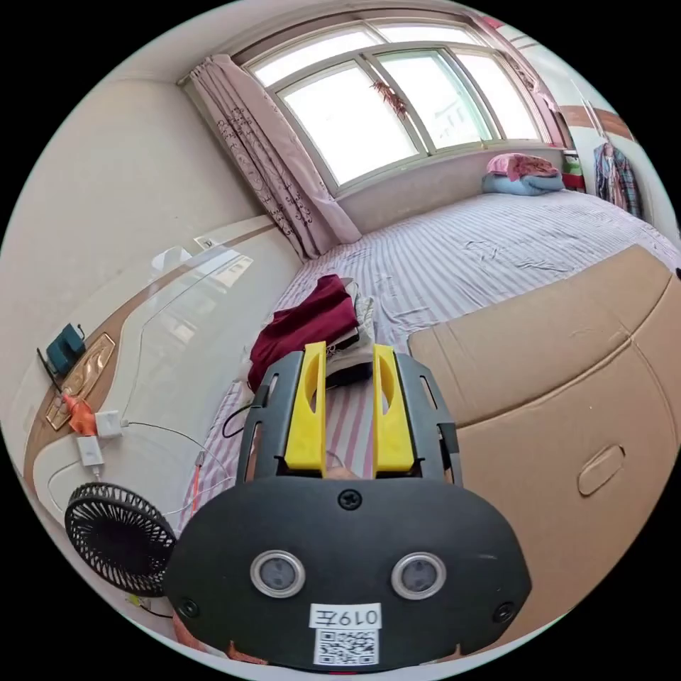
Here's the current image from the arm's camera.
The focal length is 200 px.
what's the real distance the point at (364, 357) to the point at (477, 457) Looks like 0.279 meters.
the point at (477, 457) further than 0.4 meters from cam
(Y/N) N.
what depth is the point at (223, 313) at Around 0.744 meters.
distance camera the point at (326, 174) 1.440 meters from the camera.
How much distance separates the camera from the point at (397, 191)? About 1.333 meters from the camera.
